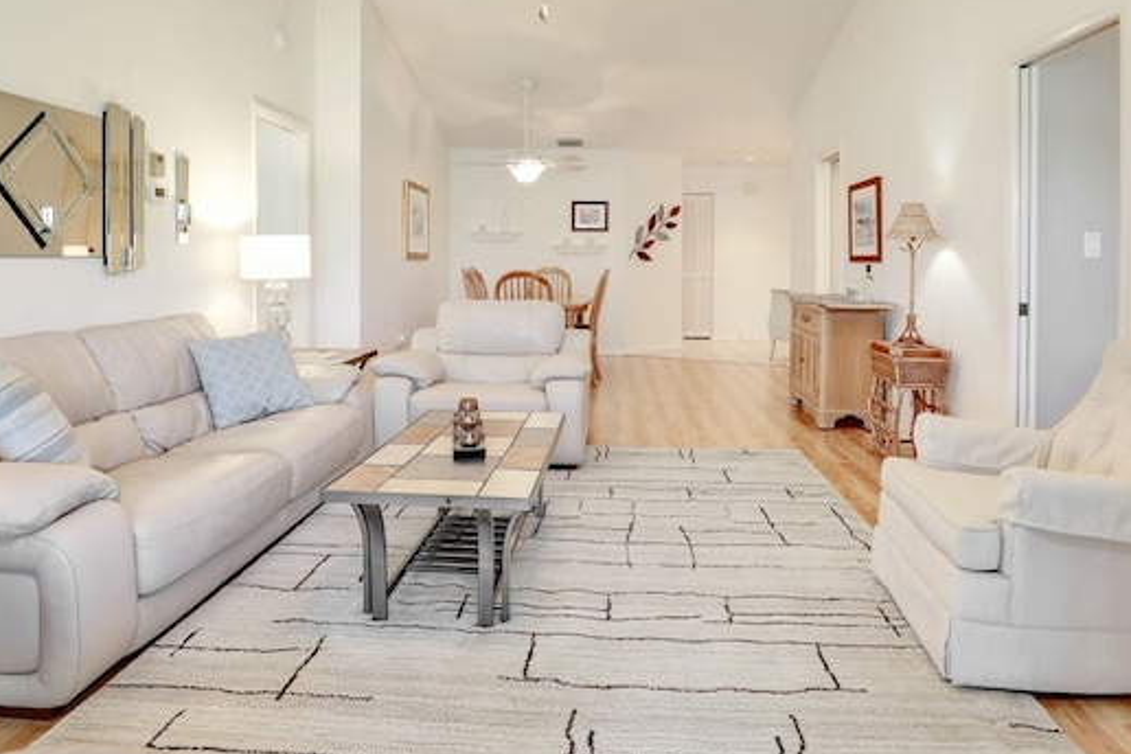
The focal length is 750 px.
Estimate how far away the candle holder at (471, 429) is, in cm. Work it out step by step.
Edges: (469, 397), (469, 462)
Real span ≈ 23.0 cm
Span in the image = 462 - 397 = 65 px
Depth = focal length × real span / span in the image = 750 × 23.0 / 65 = 265.4 cm
